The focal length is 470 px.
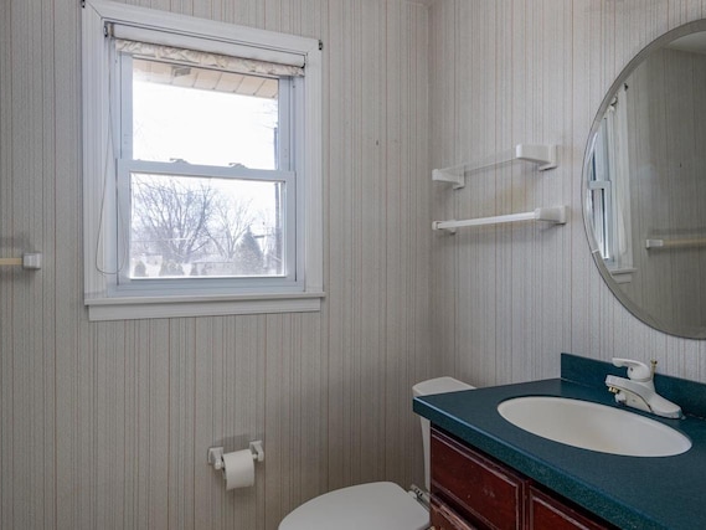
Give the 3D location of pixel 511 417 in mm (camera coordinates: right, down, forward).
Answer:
(429, 412, 1254)

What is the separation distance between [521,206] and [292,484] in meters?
1.50

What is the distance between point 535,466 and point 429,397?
0.44m

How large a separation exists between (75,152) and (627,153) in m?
1.85

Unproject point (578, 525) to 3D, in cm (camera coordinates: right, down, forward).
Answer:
(41, 48, 85)

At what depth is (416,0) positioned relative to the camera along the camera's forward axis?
2.27 meters

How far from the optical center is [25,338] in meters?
1.67

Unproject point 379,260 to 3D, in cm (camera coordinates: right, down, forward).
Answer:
(12, -2, 221)

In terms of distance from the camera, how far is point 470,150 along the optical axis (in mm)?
1994

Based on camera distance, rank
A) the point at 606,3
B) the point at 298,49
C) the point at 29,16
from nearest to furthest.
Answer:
the point at 606,3, the point at 29,16, the point at 298,49

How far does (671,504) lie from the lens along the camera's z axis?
2.44 feet

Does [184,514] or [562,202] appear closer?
[562,202]

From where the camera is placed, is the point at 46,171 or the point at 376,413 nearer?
the point at 46,171

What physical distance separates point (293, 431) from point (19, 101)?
1625 mm

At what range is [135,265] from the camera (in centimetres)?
186

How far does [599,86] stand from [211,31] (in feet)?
4.77

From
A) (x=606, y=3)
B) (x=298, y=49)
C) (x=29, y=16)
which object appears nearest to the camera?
(x=606, y=3)

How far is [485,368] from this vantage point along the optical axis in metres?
1.90

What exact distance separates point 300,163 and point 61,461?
4.82 feet

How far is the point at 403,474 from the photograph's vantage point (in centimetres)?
227

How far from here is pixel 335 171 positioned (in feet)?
6.94

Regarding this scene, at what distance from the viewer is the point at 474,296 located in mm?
1968

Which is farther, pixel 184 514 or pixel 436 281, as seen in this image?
pixel 436 281
